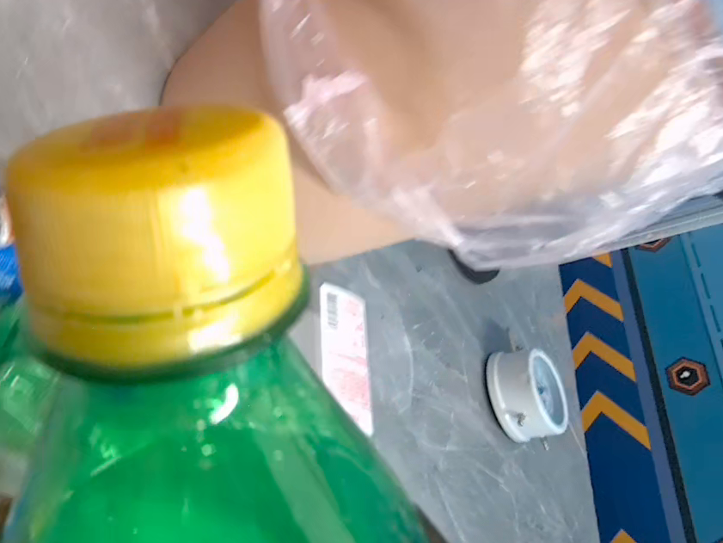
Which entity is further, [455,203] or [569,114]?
[455,203]

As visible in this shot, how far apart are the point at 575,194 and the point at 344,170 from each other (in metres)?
0.108

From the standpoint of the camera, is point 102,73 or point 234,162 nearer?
point 234,162

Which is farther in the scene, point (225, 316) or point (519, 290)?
point (519, 290)

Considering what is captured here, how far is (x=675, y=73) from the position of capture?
232mm

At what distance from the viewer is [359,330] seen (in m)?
0.450

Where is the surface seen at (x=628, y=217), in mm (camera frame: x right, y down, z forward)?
(97, -21, 254)

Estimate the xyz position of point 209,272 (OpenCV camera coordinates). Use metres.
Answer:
(-0.016, 0.000, 0.059)

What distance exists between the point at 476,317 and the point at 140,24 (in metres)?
0.472

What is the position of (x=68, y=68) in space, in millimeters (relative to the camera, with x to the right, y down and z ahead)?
(-193, -126, 341)

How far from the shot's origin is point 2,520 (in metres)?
0.074

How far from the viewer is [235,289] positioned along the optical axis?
0.200ft

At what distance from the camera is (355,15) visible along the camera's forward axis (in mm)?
274

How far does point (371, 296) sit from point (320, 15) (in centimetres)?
30.8

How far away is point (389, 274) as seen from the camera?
0.590 meters

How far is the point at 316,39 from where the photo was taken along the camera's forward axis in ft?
0.932

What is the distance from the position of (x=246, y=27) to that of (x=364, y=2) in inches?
3.85

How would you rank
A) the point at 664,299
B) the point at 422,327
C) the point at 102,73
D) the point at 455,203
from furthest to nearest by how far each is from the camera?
the point at 664,299, the point at 422,327, the point at 102,73, the point at 455,203

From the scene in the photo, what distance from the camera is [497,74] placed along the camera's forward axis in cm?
24.3

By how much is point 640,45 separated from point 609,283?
82.2 centimetres

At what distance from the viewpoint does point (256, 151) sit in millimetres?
61

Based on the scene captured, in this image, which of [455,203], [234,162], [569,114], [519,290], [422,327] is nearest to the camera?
[234,162]

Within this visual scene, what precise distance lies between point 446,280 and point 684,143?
0.438m
